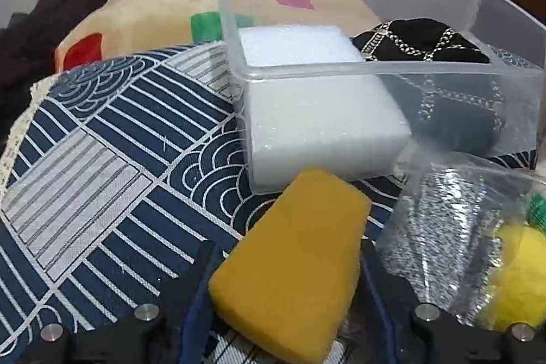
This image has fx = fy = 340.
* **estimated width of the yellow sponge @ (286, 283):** 40mm
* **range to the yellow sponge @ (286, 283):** 98mm
